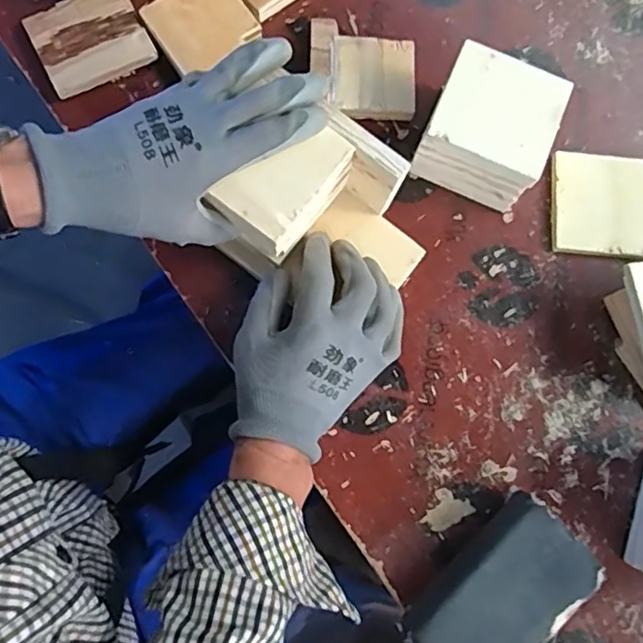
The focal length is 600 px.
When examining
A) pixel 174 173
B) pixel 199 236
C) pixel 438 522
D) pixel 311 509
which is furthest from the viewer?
pixel 311 509

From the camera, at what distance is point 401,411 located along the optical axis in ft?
1.595

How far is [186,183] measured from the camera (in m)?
0.385

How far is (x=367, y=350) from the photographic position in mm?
447

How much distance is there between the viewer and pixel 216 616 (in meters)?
0.354

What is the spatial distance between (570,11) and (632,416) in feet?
1.223

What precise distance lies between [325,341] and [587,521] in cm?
25.6

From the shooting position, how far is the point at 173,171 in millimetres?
376

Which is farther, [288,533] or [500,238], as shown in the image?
[500,238]

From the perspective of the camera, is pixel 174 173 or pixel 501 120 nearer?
pixel 174 173

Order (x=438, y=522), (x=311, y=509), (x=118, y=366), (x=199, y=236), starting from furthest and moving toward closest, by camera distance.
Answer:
(x=311, y=509) → (x=118, y=366) → (x=438, y=522) → (x=199, y=236)

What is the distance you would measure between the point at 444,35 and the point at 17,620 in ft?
1.766

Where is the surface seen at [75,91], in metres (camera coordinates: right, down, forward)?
(-0.208, -0.194, 0.494)

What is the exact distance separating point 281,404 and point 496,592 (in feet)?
0.657

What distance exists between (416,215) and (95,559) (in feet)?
1.228

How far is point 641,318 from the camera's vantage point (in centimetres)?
45.8

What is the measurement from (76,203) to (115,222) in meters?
0.029

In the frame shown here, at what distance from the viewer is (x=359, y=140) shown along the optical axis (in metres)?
0.419

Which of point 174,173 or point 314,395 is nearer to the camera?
point 174,173

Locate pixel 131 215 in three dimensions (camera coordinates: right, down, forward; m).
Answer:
(-0.123, -0.069, 0.384)

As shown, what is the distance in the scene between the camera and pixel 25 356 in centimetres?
60.1

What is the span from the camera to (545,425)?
1.615 feet

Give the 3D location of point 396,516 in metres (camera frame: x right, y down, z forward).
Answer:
(0.057, 0.149, 0.473)
